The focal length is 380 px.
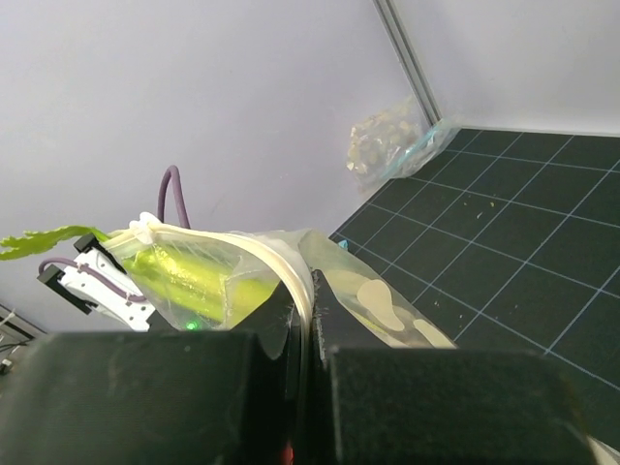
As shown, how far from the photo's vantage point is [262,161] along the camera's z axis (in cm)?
84.6

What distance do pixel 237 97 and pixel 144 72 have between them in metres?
0.18

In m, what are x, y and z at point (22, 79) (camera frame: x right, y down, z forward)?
(-0.482, -0.254, 0.627)

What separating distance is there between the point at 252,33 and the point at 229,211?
14.60 inches

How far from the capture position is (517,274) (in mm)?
563

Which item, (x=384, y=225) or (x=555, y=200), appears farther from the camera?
(x=384, y=225)

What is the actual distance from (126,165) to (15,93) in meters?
0.20

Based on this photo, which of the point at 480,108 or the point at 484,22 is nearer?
the point at 484,22

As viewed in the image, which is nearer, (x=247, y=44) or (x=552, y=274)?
(x=552, y=274)

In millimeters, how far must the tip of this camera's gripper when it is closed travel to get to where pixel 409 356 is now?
117

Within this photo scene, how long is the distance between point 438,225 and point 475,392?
2.431 feet

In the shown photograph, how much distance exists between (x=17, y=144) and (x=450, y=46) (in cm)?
86.5

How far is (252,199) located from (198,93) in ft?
0.81

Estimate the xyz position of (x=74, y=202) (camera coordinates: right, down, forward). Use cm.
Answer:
(-44.7, -5.5, 70.8)

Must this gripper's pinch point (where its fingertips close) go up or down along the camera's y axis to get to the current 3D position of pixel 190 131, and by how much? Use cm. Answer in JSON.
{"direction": "up", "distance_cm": 22.1}

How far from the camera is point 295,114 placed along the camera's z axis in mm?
850

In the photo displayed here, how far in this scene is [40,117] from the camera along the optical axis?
65.2 cm

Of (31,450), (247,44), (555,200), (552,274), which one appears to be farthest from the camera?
(247,44)

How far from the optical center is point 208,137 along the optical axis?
781 millimetres

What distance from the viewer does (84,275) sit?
1.617 feet

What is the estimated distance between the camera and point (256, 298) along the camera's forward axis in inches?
6.29

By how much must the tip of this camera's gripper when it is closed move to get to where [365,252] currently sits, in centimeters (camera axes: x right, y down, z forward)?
(11.6, 2.4, 64.6)

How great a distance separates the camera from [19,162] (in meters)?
0.66

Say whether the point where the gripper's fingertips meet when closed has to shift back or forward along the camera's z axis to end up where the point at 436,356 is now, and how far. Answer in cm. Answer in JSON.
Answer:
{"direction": "back", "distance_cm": 11.6}

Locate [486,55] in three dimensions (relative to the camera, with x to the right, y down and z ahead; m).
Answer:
(0.356, -0.358, 0.762)

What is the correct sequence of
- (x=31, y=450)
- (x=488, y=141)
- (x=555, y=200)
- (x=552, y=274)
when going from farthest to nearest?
(x=488, y=141) → (x=555, y=200) → (x=552, y=274) → (x=31, y=450)

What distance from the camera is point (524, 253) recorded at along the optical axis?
58.2cm
